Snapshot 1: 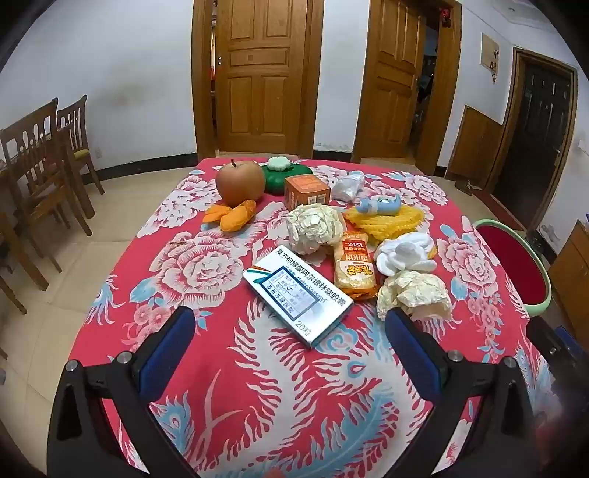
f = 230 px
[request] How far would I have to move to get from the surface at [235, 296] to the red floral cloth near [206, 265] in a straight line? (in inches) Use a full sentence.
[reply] The surface at [235, 296] and the red floral cloth near [206, 265] are 2.1 in apart.
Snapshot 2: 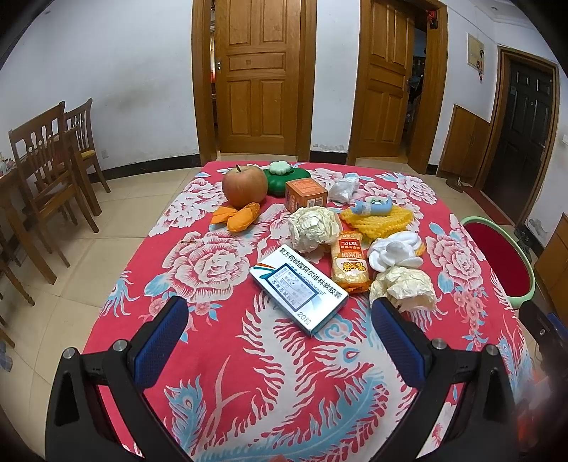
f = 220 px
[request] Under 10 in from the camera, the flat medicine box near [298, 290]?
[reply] yep
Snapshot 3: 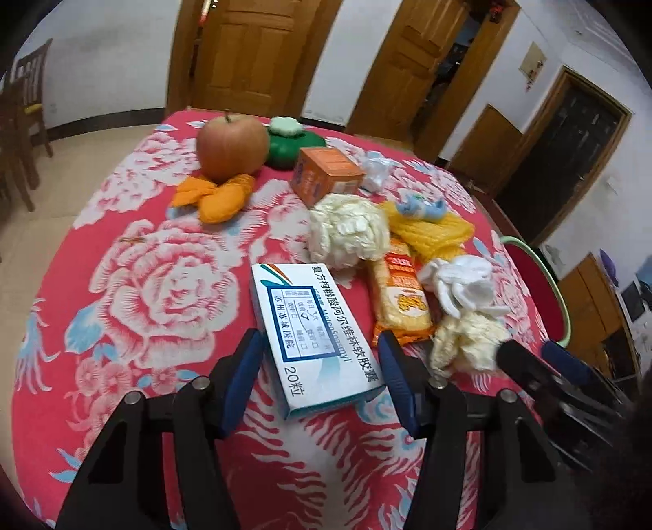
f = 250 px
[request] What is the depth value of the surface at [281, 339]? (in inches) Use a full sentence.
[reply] Along the camera's viewing axis, the surface at [281, 339] is 4.3 in out.
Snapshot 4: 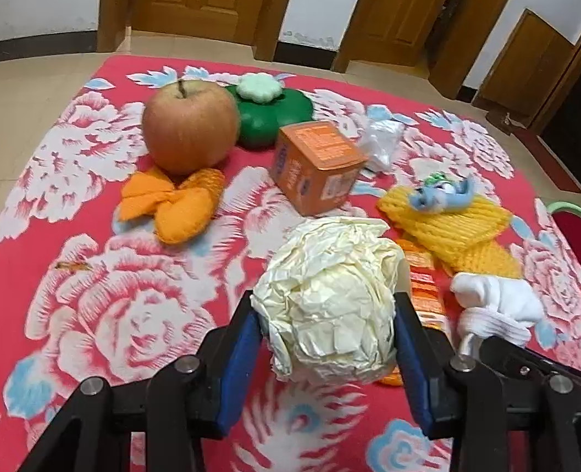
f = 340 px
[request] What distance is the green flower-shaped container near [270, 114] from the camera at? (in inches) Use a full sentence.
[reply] Along the camera's viewing axis, the green flower-shaped container near [270, 114] is 10.5 in out.
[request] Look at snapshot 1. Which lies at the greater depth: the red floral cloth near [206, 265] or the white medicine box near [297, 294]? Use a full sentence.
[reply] Between the red floral cloth near [206, 265] and the white medicine box near [297, 294], the greater distance from the camera belongs to the red floral cloth.
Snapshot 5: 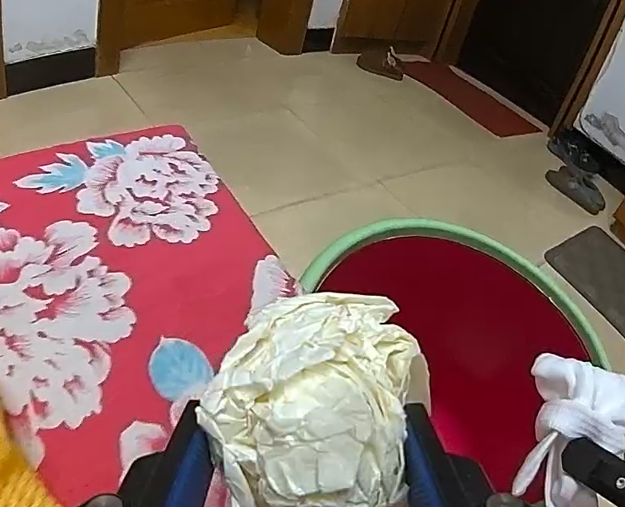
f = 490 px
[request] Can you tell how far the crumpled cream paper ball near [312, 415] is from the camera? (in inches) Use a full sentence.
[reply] In this image, the depth of the crumpled cream paper ball near [312, 415] is roughly 3.6 in.
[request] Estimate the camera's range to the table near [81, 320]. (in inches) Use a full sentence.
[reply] Along the camera's viewing axis, the table near [81, 320] is 9.7 in out.
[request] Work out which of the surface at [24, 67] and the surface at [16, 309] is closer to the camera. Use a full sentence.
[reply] Of the surface at [24, 67] and the surface at [16, 309], the camera is closer to the surface at [16, 309].
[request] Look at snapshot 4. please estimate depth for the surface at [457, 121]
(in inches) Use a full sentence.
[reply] The distance between the lens and the surface at [457, 121] is 17.1 in.
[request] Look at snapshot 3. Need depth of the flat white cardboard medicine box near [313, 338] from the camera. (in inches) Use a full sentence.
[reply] Along the camera's viewing axis, the flat white cardboard medicine box near [313, 338] is 4.5 in out.
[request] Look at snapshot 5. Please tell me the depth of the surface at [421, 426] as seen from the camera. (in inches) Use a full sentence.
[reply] The range from the camera to the surface at [421, 426] is 4.0 in.
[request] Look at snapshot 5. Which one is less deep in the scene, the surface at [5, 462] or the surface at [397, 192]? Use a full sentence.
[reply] Between the surface at [5, 462] and the surface at [397, 192], the one that comes first in depth is the surface at [5, 462].
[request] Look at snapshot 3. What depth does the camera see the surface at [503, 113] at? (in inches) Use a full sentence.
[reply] Along the camera's viewing axis, the surface at [503, 113] is 63.0 in out.
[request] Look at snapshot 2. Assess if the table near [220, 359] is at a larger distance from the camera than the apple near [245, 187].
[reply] nope
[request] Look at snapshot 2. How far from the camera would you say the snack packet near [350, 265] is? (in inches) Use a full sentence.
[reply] From the lens, the snack packet near [350, 265] is about 8.7 in away.
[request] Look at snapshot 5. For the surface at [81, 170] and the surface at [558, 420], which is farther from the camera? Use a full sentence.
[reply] When the surface at [81, 170] and the surface at [558, 420] are compared by camera distance, the farther is the surface at [81, 170].
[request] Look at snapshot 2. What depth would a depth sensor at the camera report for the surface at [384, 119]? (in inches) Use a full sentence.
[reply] Measured from the camera, the surface at [384, 119] is 76.8 in away.
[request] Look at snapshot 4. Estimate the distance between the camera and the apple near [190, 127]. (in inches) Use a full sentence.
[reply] The camera sees the apple near [190, 127] at a depth of 7.7 in.
